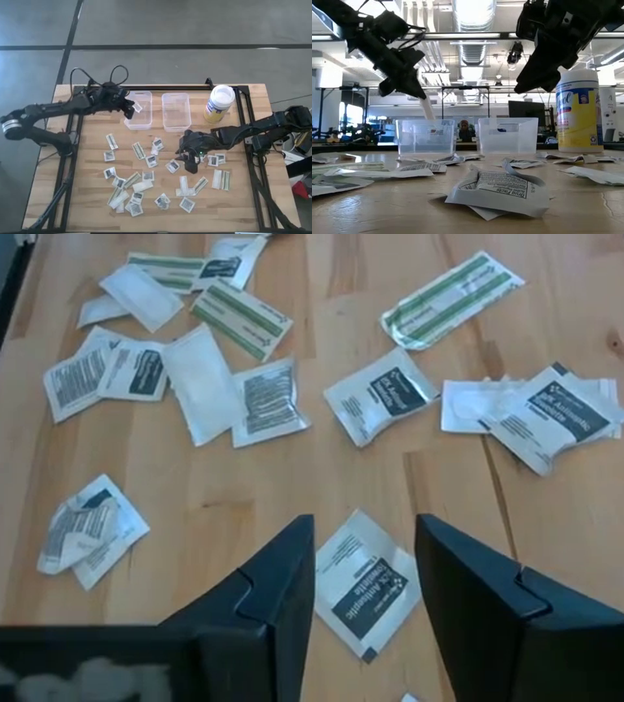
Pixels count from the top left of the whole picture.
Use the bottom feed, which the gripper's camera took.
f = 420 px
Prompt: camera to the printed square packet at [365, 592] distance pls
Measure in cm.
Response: Depth: 21.1cm.

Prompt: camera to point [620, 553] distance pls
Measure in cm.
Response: Depth: 18.7cm.

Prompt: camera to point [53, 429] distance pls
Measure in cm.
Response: Depth: 31.5cm.

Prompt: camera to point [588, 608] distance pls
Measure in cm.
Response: Depth: 6.0cm.

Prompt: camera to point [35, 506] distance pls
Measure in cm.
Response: Depth: 29.0cm.

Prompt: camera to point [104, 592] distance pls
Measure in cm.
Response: Depth: 25.0cm.

